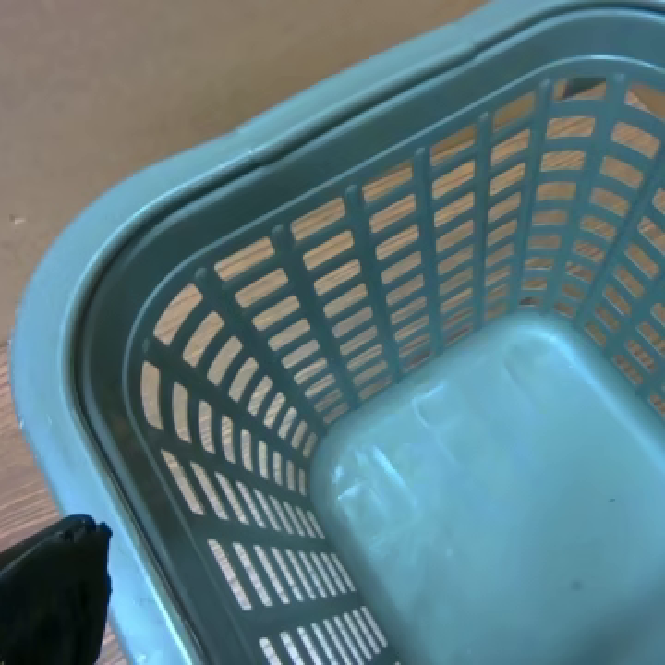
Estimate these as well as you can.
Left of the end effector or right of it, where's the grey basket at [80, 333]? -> Left
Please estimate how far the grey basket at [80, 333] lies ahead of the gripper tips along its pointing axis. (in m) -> 0.085 m
